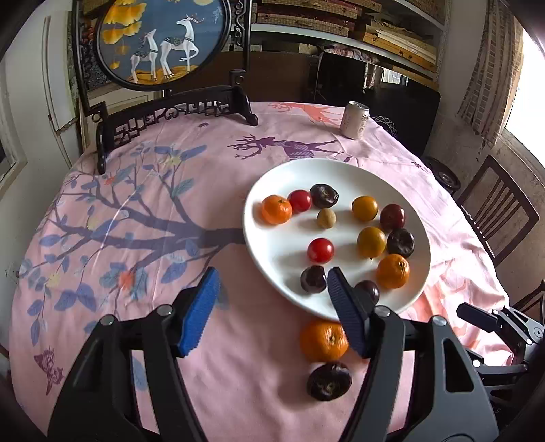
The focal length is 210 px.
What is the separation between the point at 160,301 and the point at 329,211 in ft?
0.743

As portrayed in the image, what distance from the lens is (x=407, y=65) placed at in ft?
3.068

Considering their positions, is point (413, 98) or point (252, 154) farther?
point (413, 98)

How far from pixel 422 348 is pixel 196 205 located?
0.954ft

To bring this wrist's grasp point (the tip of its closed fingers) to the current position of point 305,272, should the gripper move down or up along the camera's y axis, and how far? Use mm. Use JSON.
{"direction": "down", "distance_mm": 22}

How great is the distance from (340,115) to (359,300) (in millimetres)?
660

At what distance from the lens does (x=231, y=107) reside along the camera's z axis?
494 millimetres

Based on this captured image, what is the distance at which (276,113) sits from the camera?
54.9cm

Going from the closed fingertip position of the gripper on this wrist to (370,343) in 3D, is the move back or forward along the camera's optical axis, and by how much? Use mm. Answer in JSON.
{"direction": "back", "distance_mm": 70}

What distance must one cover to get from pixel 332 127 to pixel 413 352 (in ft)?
1.766

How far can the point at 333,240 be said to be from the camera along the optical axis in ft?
0.849

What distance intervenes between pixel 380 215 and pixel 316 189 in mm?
102

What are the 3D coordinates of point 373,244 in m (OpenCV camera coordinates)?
(0.119, 0.034, 0.224)

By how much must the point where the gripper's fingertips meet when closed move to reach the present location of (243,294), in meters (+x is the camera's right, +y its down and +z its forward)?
(-0.031, 0.048, 0.076)

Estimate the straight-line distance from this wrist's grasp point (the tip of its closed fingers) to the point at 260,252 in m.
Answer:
0.083

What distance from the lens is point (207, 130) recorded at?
44.3cm

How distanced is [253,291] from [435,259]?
0.276 metres

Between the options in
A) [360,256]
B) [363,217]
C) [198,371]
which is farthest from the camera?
[363,217]

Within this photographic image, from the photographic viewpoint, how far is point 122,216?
25.9 cm

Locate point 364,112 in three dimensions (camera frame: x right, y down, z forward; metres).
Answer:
(0.226, -0.252, 0.432)

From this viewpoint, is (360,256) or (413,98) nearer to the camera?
(360,256)

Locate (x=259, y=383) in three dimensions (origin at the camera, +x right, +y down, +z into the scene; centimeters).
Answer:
(-1.2, 15.3, 14.6)

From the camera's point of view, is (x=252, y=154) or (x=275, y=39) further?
(x=275, y=39)

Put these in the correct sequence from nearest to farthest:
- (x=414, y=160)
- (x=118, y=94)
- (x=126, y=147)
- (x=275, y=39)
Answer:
(x=126, y=147) → (x=414, y=160) → (x=118, y=94) → (x=275, y=39)

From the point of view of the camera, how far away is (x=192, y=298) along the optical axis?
0.274 feet

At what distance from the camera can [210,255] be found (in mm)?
234

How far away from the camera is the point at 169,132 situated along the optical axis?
42.9 centimetres
